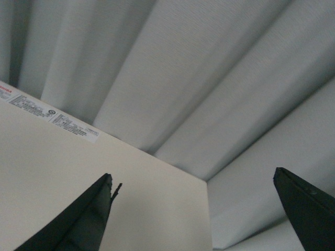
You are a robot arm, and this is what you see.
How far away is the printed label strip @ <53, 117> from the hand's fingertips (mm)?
233 mm
